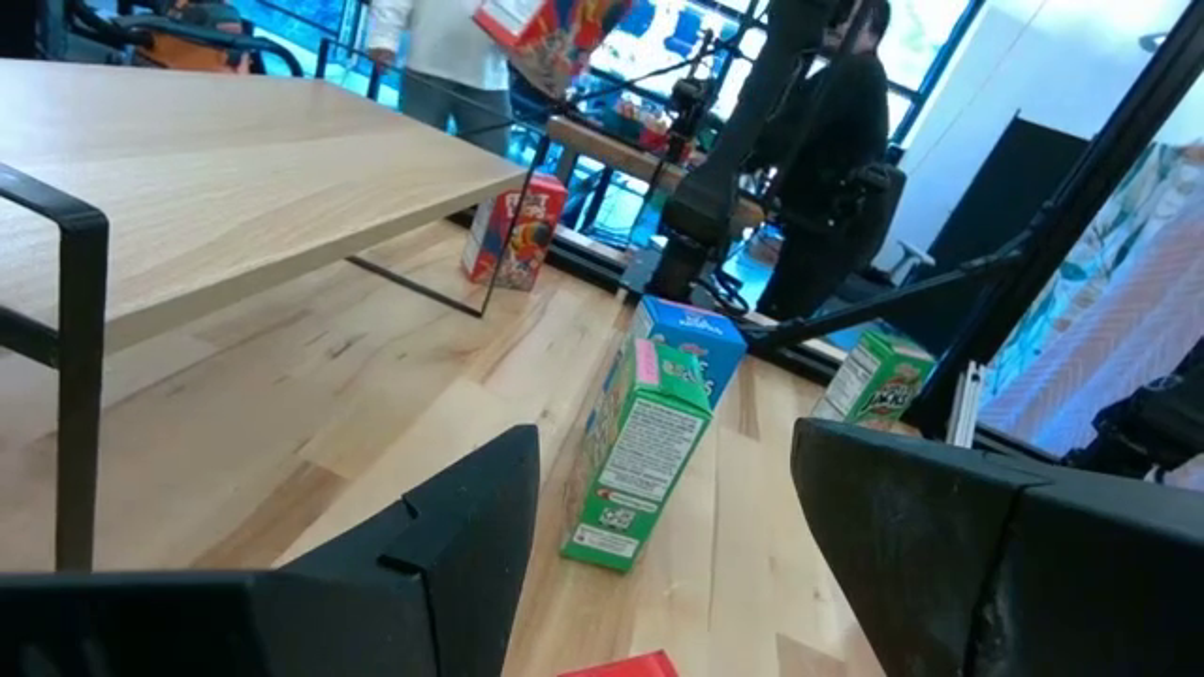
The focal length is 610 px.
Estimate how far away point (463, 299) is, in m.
0.599
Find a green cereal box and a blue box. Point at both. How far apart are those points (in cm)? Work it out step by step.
Green cereal box: pixel (875, 386), depth ~ 59.5 cm
Blue box: pixel (687, 328), depth ~ 41.5 cm
Gap across the image ~ 21.4 cm
Depth gap = 59.5 - 41.5 = 18.0 cm
Distance = sqrt(gap across the image**2 + depth gap**2) = sqrt(21.4**2 + 18.0**2) = 28.0 cm
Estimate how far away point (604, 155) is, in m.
2.010
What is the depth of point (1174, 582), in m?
0.041
